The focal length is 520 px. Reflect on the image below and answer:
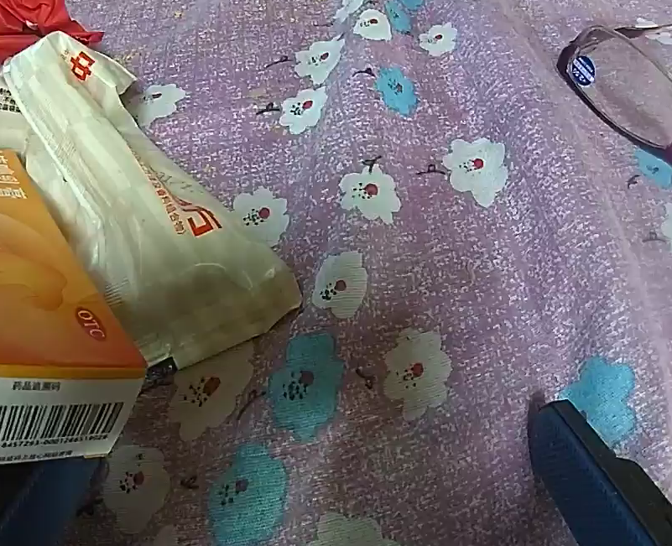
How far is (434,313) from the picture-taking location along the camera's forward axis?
0.129 metres

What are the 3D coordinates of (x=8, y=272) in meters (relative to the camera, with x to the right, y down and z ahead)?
(-0.062, 0.000, 0.083)

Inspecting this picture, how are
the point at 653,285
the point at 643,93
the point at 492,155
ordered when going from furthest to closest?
the point at 643,93 → the point at 492,155 → the point at 653,285

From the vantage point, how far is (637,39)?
0.658 ft

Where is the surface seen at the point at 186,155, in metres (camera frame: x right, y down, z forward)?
(-0.047, -0.037, 0.156)

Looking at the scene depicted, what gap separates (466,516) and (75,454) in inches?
3.26

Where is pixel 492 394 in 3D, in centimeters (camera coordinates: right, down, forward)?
(3.8, 2.9, 11.8)

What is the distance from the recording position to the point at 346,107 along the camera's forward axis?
0.165 meters

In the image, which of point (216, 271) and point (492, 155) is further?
point (492, 155)

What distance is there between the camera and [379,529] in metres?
0.102

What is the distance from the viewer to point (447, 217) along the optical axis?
0.145 metres

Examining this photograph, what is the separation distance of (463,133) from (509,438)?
0.321ft

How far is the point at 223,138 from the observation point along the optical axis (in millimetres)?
160

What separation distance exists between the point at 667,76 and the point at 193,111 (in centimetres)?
20.5

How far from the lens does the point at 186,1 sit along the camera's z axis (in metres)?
0.209

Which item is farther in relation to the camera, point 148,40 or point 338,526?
point 148,40

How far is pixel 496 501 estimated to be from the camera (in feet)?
0.344

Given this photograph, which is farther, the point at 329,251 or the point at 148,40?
the point at 148,40

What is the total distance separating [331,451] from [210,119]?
0.114 m

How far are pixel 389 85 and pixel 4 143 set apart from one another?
130mm

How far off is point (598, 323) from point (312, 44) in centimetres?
14.5

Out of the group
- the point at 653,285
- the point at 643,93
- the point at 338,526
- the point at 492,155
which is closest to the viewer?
the point at 338,526

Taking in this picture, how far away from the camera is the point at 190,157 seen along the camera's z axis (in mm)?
155
